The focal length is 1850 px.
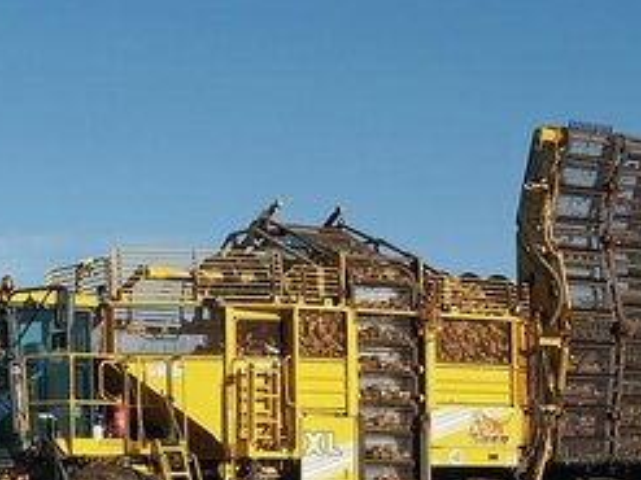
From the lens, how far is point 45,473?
54.2ft

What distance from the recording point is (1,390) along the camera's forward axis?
16736 millimetres

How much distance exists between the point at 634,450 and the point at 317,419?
14.8 ft

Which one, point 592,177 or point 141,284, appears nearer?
point 141,284

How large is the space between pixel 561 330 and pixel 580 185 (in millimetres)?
1656

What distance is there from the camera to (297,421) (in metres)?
17.9

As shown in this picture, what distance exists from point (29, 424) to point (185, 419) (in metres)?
1.61

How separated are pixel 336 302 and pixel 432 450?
74.6 inches

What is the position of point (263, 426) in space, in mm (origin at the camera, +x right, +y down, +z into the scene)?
(-547, 1801, 17800)

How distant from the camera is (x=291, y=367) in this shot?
59.2ft

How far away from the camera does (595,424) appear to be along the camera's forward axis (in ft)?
67.5

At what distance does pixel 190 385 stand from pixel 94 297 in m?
1.24

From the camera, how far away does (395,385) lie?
18.9m

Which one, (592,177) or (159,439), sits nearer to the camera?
(159,439)

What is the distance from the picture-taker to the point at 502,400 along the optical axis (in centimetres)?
1991

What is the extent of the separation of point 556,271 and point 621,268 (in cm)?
99

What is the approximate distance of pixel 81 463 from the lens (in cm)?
1678

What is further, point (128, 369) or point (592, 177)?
point (592, 177)

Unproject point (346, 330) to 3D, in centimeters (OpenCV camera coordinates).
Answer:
(26, 91, 1859)

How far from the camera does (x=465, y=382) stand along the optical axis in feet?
64.3

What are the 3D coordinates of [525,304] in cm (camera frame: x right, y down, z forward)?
(221, 71, 2044)
